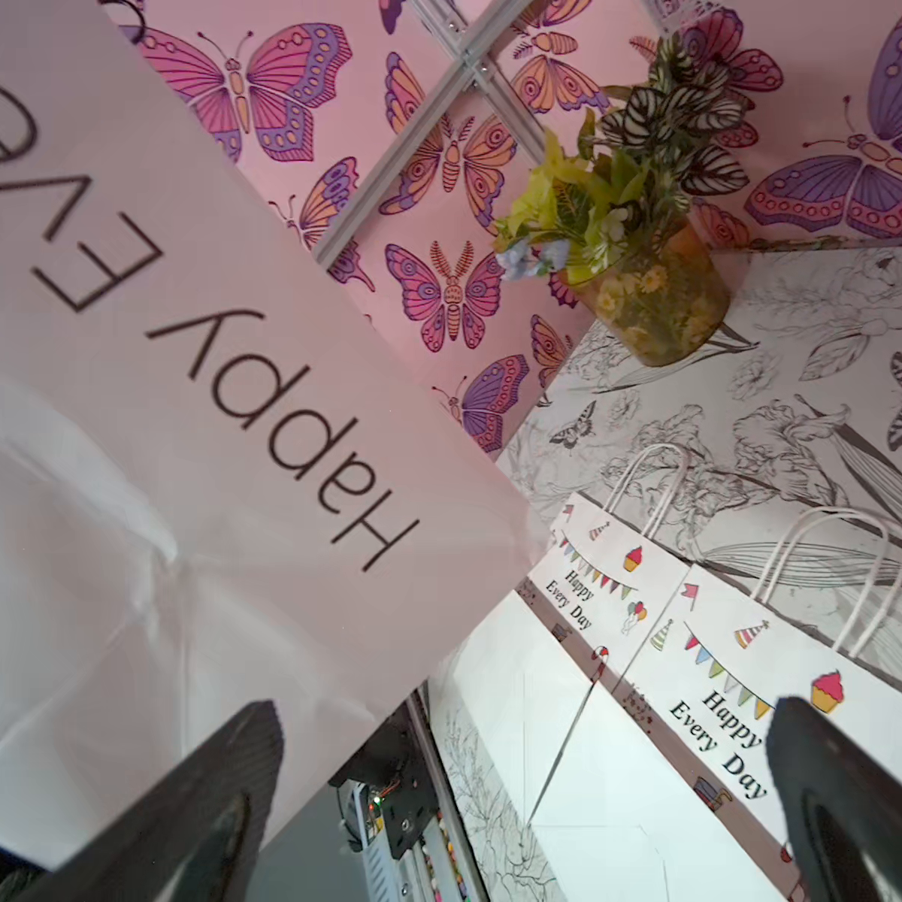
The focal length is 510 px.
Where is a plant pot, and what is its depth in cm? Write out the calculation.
Location: (661, 295)
Edges: (630, 253), (689, 354)
Apparent span = √((689 - 630)² + (354 - 253)²) = 117 px
True span ≈ 14.8 cm
Depth = focal length · true span / apparent span = 510 · 14.8 / 117 = 64.5 cm
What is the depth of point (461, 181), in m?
0.806
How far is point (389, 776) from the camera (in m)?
0.605
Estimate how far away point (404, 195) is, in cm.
77.5
